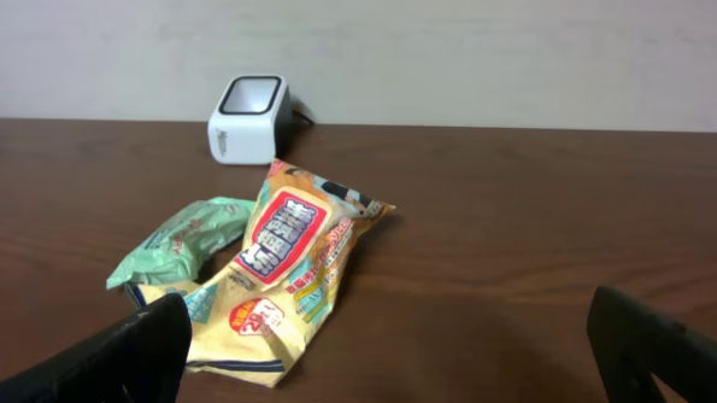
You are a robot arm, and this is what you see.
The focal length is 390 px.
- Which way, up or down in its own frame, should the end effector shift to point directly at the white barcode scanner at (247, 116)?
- down
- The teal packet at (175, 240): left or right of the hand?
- left
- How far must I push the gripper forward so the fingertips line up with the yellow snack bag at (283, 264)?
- 0.156 m
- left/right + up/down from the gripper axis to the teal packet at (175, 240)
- 0.169 m left, 0.101 m down
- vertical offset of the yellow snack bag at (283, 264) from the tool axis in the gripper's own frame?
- 0.095 m down
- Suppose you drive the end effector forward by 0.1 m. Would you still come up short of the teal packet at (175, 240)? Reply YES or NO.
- YES
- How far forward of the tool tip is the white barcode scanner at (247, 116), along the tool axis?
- 0.395 m
